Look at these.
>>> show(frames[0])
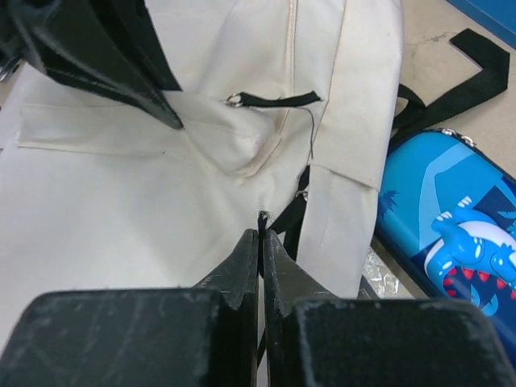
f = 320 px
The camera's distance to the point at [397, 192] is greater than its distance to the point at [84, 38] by 4 in.
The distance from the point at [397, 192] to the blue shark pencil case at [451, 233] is 2 in.
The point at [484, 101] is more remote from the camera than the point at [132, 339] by 9 in.
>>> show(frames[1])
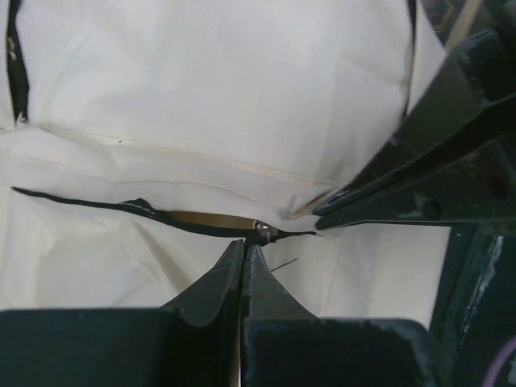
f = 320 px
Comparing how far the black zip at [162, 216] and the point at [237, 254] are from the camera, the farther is the black zip at [162, 216].
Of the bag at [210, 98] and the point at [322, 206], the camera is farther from the bag at [210, 98].
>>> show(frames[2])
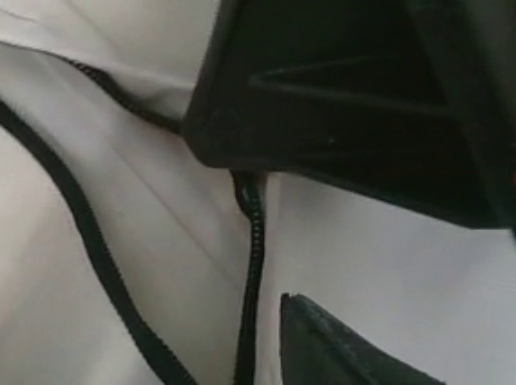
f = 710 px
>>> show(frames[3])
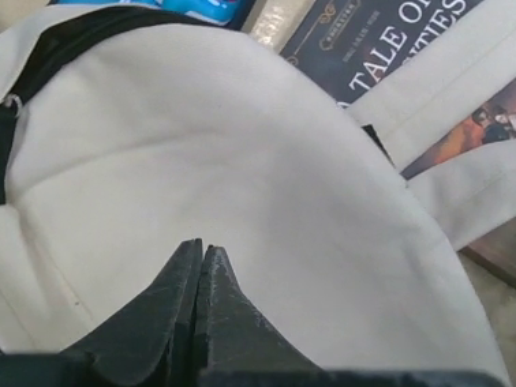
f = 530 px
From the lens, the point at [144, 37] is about 9 in away.
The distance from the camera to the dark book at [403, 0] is 12 in.
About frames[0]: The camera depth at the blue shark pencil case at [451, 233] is 8 in.
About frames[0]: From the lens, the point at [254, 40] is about 9 in away.
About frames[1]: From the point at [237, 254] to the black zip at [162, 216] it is 5 in.
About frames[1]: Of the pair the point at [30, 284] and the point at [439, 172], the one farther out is the point at [30, 284].
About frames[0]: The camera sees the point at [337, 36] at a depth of 9 in.
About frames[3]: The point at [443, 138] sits 12 in from the camera.
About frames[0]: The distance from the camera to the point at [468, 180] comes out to 9 in.
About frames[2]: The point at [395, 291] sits 7 in from the camera.
